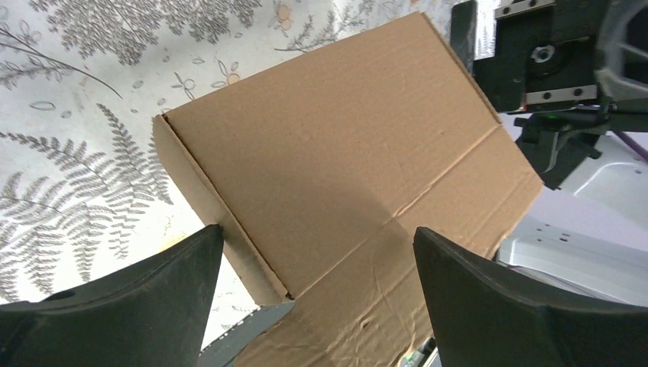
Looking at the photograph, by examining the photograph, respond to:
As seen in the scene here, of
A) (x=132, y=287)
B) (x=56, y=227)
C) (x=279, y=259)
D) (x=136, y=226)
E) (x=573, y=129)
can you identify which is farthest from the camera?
(x=573, y=129)

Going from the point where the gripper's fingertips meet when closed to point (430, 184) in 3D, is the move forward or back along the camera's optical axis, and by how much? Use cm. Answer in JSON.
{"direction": "forward", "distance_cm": 2.0}

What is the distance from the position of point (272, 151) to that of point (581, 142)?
341mm

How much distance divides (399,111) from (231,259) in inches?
4.50

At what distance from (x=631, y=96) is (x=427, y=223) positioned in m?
0.179

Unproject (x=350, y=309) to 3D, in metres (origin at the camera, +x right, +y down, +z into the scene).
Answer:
(0.010, 0.051, 0.136)

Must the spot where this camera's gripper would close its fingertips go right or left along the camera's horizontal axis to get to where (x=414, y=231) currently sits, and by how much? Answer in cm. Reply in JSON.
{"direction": "right", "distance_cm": 4.5}

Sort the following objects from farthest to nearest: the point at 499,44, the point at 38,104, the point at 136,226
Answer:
1. the point at 499,44
2. the point at 136,226
3. the point at 38,104

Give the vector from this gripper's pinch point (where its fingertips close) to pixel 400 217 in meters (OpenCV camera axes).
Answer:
(0.038, -0.004, 0.007)

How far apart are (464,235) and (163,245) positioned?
0.642 feet

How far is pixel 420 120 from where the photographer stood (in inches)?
7.02

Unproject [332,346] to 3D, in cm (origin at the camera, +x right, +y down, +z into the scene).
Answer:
(0.3, 6.4, 13.0)

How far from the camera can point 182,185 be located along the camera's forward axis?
0.154 metres

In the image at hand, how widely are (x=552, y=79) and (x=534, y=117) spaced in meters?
0.087

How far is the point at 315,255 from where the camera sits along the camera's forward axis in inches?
5.33

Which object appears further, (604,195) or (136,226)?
(604,195)

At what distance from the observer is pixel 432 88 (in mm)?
189

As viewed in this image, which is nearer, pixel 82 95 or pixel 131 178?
pixel 82 95

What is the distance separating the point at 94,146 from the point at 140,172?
0.029 meters

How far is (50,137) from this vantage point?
0.160 meters

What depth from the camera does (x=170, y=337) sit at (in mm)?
95

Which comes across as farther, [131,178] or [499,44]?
[499,44]

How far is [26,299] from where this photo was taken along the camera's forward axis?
0.179m

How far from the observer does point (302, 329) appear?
5.04 inches

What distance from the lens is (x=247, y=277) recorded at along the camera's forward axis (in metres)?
0.151

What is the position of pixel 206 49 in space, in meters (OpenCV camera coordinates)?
(-0.073, -0.084, 0.200)

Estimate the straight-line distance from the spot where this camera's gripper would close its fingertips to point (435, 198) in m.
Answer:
0.063
